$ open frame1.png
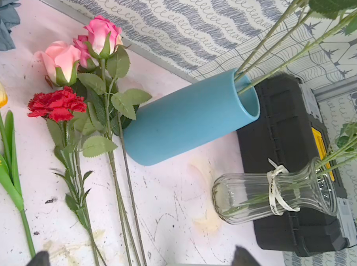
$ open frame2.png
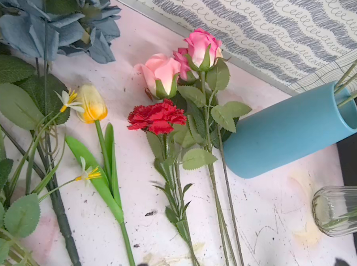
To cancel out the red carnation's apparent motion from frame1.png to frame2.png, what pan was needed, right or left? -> right
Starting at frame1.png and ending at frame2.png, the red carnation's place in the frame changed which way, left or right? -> right
